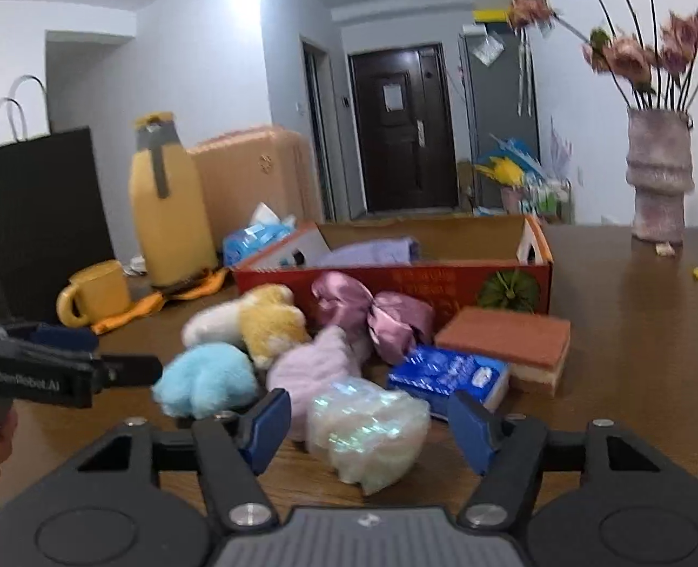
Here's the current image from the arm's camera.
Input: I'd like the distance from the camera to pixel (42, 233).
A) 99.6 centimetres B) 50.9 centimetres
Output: B)
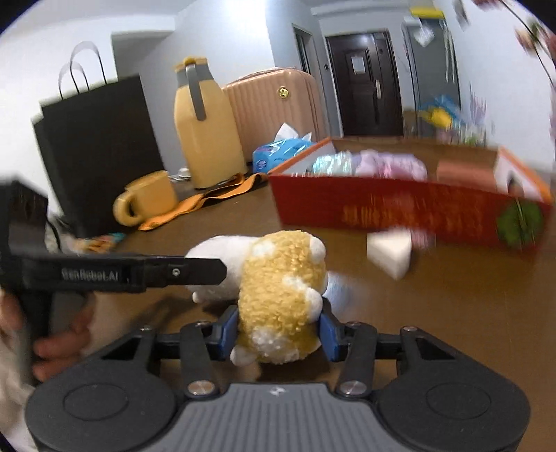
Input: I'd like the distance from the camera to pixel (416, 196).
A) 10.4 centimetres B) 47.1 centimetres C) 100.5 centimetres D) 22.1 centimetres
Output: D)
